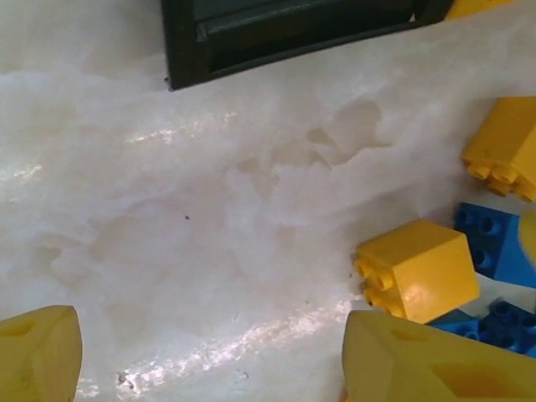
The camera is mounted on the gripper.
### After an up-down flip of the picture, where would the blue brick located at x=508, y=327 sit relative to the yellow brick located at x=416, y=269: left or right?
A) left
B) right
B)

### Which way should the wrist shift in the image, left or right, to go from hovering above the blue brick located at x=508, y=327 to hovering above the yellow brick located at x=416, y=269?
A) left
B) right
A)

